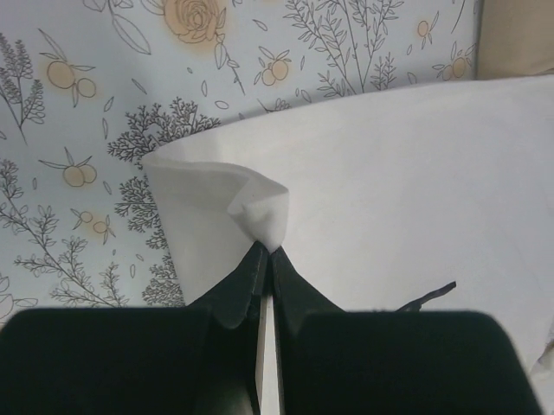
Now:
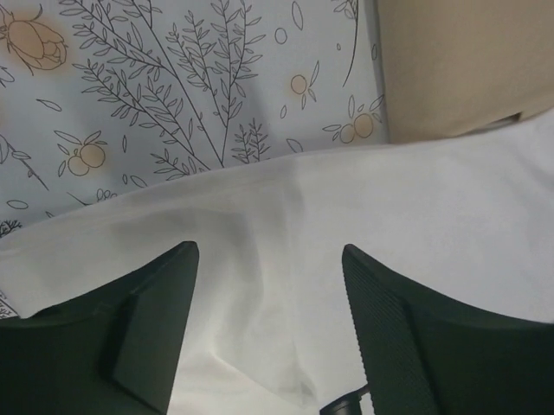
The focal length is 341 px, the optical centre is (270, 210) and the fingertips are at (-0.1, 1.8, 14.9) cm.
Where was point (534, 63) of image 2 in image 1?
out of view
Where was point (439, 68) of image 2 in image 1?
[529, 20]
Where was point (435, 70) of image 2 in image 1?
[527, 21]
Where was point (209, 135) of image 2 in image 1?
[359, 62]
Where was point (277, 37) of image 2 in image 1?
out of view
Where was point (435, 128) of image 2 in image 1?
[518, 68]
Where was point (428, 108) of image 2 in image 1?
[515, 51]
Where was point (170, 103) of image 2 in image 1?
[338, 33]
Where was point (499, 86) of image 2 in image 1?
out of view
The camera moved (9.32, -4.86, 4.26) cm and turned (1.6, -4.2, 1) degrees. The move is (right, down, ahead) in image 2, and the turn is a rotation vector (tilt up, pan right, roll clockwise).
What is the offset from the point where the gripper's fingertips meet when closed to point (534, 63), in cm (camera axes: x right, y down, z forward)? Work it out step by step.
In image 1: out of view, so can't triangulate
Depth by eye ~ 15.8 cm
Right of the camera ~ 12.4 cm
Down from the camera ~ -6.9 cm
From the fingertips = (right, down, depth) - fingertips = (12.4, -6.9, 15.8) - (-0.1, 1.8, 14.9) = (12.5, -8.7, 0.9) cm
Between the fingers? no
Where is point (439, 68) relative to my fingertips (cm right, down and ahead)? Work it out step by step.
In image 1: (529, 20)
Lens distortion: small
With the camera's turn undone = (529, 20) rotated by (-1.6, 4.2, -1) degrees = (563, 16)
Parallax in x = 563 - 439 = 124 px
Pixels from centre = 563 - 270 = 293 px
Depth = (focal length * move right - pixels from centre * move ahead) / parallax = (341 * 9.32 - 293 * 4.26) / 124 = (3178.12 - 1248.18) / 124 = 1929.94 / 124 = 15.6 cm
Right of the camera ~ 7.9 cm
Down from the camera ~ -6.6 cm
From the fingertips = (right, down, depth) - fingertips = (7.9, -6.6, 15.6) - (-0.1, 1.8, 14.9) = (8.0, -8.4, 0.7) cm
Between the fingers? no
